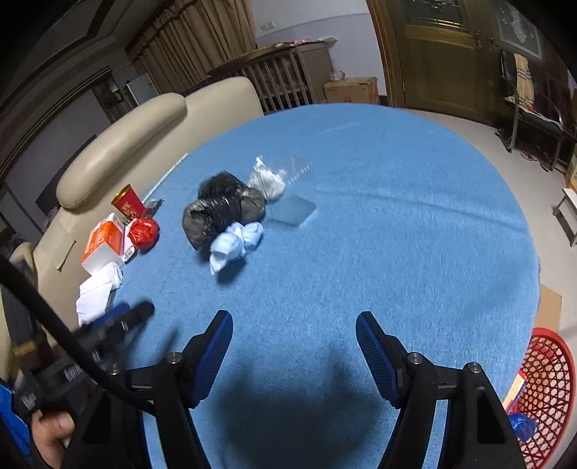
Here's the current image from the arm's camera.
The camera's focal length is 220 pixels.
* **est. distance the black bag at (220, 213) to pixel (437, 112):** 2.617 metres.
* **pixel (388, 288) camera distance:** 0.190 metres.
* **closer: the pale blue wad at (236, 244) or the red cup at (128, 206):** The pale blue wad.
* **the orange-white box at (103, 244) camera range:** 0.303 metres.
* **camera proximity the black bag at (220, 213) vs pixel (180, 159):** The black bag at (220, 213).
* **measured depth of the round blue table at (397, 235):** 0.220 metres.
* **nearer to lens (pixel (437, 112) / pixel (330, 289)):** Pixel (330, 289).
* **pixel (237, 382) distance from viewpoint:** 0.176 metres.
